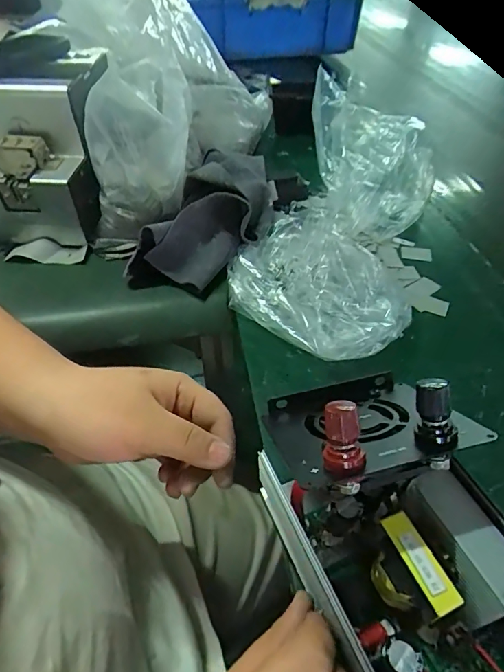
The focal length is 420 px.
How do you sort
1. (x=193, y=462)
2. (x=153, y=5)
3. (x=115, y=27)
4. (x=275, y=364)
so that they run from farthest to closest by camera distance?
(x=153, y=5)
(x=115, y=27)
(x=275, y=364)
(x=193, y=462)

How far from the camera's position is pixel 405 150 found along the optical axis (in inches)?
19.71

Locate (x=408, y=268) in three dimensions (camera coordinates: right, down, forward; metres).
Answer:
(0.170, -0.074, 0.459)

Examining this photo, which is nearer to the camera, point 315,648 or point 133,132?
point 315,648

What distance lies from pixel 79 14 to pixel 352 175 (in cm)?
40.4

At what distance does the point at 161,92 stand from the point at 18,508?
434mm

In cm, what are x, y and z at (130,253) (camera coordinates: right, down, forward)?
(-13.1, -8.9, 45.4)

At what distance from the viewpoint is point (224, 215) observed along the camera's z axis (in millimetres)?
427

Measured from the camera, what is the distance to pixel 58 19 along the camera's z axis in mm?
671

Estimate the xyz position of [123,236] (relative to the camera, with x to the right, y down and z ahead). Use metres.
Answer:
(-0.140, -0.109, 0.461)

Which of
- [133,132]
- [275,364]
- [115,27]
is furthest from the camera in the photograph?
[115,27]

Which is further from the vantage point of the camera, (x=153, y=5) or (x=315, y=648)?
(x=153, y=5)

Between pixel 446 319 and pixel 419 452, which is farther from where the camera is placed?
pixel 446 319

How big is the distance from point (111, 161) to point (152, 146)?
0.047 m

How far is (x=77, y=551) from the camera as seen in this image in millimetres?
277

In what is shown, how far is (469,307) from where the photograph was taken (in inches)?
16.30

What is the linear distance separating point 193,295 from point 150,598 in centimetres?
26.4

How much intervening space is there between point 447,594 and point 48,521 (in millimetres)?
241

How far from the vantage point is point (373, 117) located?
53.8 centimetres

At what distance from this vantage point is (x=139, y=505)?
0.416m

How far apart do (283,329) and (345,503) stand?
0.590ft

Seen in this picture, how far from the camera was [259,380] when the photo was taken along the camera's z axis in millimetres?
364

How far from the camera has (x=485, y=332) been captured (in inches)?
15.12
